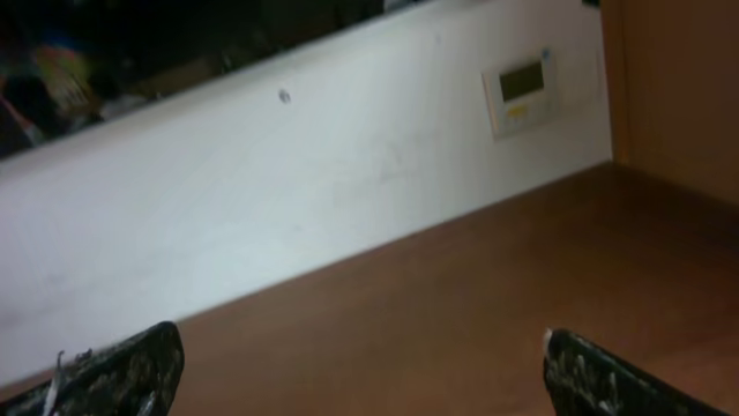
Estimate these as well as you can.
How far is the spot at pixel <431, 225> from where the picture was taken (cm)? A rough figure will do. Maybe 77 cm.
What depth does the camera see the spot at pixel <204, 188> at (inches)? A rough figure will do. Estimated at 27 in.
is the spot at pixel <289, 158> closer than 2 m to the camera Yep.
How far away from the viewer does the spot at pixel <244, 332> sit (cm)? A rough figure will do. The camera is 66 cm from the spot at pixel <244, 332>.
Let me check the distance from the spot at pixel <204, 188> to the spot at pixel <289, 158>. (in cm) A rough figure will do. My estimate is 16 cm.
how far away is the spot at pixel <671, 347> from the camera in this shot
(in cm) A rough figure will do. The camera is 39 cm from the spot at pixel <671, 347>.
